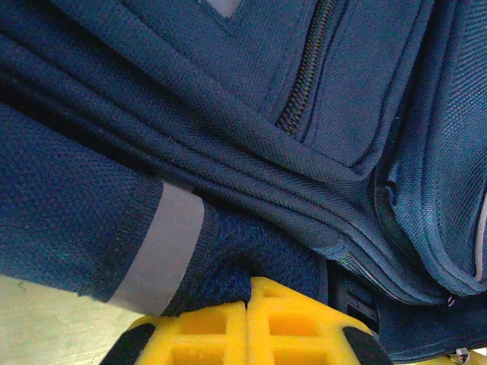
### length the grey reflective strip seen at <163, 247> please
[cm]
Approximately 3.1 cm

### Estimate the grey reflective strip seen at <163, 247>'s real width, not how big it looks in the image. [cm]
Approximately 1.2 cm

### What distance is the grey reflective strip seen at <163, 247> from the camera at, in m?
Approximately 0.071 m

